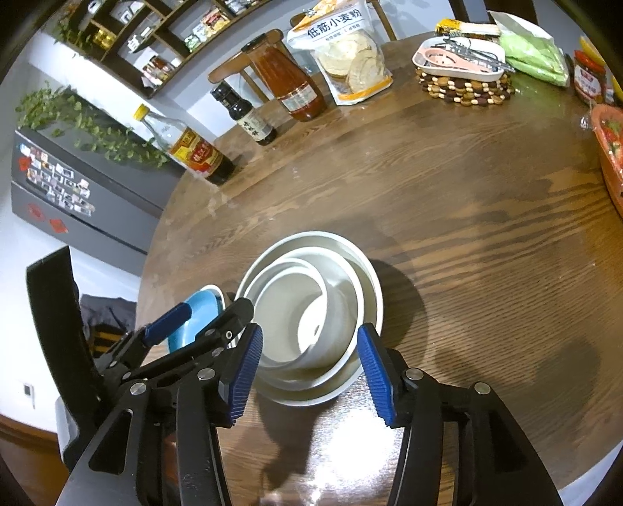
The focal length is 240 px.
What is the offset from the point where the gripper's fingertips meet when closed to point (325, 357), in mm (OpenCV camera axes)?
(10, 27, 28)

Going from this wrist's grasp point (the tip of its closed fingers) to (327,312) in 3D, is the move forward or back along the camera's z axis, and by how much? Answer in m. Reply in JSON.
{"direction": "forward", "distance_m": 0.020}

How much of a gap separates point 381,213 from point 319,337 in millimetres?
154

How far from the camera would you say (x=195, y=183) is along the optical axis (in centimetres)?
55.5

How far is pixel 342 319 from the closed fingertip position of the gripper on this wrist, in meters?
0.04

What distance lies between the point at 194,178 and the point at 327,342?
1.995ft

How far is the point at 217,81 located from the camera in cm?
88.2

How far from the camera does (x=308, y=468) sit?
0.18 meters

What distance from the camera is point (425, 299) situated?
18.9cm

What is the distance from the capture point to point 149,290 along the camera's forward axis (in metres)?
0.49

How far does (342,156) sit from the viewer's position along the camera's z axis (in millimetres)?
303

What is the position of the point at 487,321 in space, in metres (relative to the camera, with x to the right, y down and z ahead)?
(0.145, 0.045, 0.153)

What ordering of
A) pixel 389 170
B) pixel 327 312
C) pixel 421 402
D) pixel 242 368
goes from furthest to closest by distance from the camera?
pixel 389 170 > pixel 327 312 > pixel 242 368 > pixel 421 402

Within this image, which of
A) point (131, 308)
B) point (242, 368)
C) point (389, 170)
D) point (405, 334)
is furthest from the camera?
point (131, 308)

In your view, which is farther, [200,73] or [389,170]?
[200,73]

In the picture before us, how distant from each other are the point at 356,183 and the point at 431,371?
0.718ft

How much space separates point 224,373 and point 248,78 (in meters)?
1.34

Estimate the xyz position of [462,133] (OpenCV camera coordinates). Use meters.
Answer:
(0.187, -0.162, 0.216)

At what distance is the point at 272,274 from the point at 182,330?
0.742ft

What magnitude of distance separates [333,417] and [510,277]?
201 millimetres

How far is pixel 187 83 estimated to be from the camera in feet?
3.17

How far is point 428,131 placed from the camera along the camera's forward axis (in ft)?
0.80

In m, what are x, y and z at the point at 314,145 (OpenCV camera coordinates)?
(0.008, -0.189, 0.343)

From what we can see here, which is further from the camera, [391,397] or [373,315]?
[373,315]

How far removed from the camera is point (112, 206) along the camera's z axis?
3.188 feet

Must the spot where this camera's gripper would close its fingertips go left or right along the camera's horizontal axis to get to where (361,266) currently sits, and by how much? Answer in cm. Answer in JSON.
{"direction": "right", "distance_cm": 3.7}
